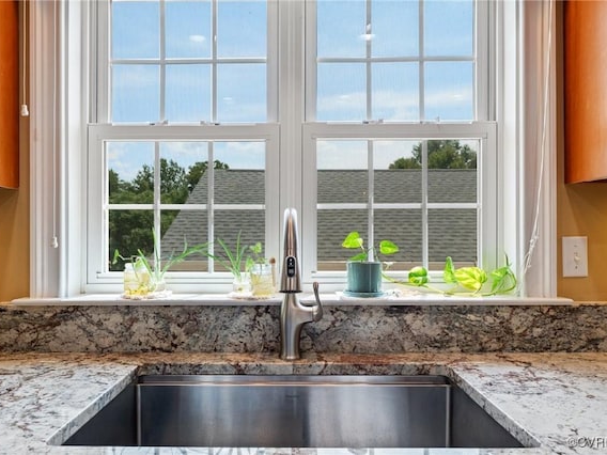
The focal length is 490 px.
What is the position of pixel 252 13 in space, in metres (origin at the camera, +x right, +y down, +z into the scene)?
(-0.17, -0.71, 1.62)

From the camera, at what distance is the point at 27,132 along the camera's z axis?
4.74ft

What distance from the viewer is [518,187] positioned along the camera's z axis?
4.87 feet

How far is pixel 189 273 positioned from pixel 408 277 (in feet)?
2.30

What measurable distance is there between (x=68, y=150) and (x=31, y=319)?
516 millimetres

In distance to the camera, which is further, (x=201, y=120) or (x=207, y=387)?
(x=201, y=120)

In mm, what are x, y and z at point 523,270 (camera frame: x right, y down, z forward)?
(649, 128, 1468)

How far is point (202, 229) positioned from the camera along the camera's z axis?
1.61 metres

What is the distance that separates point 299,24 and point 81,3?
71 centimetres

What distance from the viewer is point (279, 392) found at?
127cm

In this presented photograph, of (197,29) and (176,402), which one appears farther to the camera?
(197,29)

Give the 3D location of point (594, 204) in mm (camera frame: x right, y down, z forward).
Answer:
(855, -67, 1463)

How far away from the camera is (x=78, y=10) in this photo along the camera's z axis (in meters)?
1.56

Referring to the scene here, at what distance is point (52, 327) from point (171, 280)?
367 millimetres

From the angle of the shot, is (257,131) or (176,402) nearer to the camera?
(176,402)

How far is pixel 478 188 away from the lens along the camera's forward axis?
1.63 meters

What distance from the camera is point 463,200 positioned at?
162 cm

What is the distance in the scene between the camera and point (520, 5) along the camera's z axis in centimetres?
147

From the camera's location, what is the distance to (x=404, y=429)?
50.0 inches

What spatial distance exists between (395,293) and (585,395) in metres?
0.58

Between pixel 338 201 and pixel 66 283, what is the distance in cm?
88
